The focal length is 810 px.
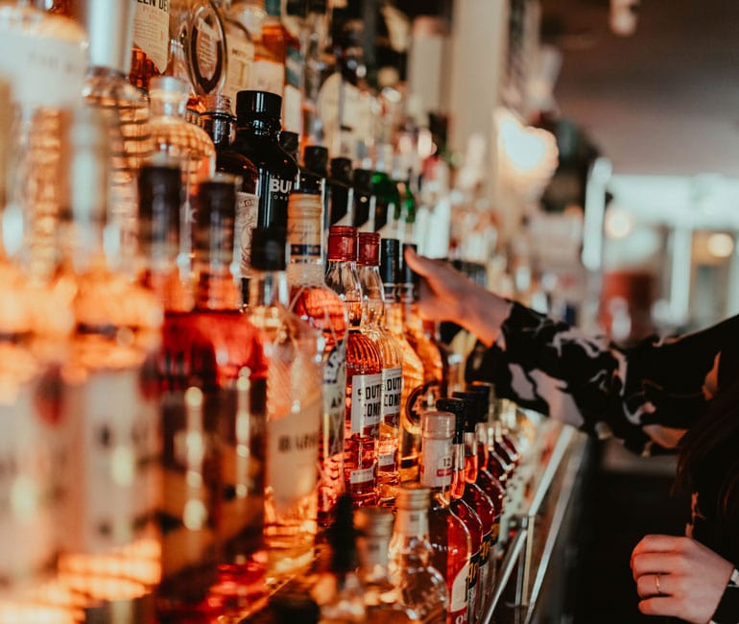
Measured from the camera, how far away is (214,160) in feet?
2.63

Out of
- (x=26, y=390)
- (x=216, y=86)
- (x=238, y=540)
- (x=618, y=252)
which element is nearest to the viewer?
(x=26, y=390)

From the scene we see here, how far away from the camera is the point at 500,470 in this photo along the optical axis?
1.24m

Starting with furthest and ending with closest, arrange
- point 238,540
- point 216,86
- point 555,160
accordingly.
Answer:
point 555,160 > point 216,86 > point 238,540

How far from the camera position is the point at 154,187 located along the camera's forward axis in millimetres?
566

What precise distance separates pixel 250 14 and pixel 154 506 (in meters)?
0.82

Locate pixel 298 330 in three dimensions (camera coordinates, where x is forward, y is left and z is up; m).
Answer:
(0.74, 0.06, -0.02)

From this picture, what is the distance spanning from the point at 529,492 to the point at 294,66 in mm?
983

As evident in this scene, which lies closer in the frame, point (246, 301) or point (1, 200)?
point (1, 200)

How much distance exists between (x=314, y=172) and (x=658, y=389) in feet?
3.27

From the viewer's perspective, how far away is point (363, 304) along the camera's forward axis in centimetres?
98

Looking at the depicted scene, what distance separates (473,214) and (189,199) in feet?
6.72

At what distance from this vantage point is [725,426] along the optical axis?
1.42 metres

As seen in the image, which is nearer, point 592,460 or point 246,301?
point 246,301

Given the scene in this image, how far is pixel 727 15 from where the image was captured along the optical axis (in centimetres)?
523

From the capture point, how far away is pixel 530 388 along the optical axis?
1739 mm

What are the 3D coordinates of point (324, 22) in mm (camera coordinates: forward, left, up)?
(1688, 93, 601)

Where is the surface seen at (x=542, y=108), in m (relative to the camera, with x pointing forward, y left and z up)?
(6.46, -1.38, 1.62)

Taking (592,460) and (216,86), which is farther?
(592,460)

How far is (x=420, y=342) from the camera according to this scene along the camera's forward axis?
4.07ft

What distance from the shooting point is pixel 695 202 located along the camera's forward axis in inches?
576

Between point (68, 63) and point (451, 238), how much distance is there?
1.66m

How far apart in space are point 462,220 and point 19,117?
75.5 inches
